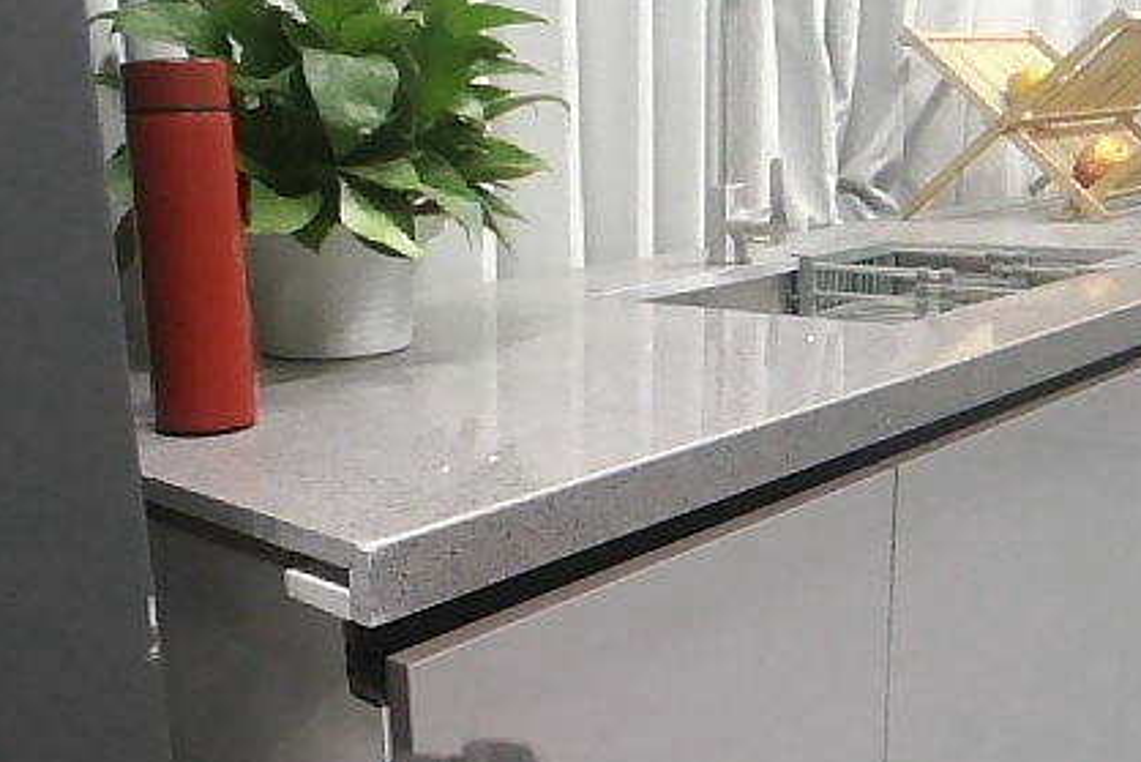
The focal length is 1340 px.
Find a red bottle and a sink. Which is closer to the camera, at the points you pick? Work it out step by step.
Red bottle: at (189, 247), depth ~ 89.6 cm
Sink: at (888, 274), depth ~ 179.8 cm
Comparison: 89.6 < 179.8
Answer: red bottle
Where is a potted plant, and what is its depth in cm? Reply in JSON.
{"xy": [320, 113], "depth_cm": 103.7}
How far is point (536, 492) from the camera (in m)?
0.764
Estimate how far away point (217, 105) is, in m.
0.881
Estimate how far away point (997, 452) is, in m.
1.172
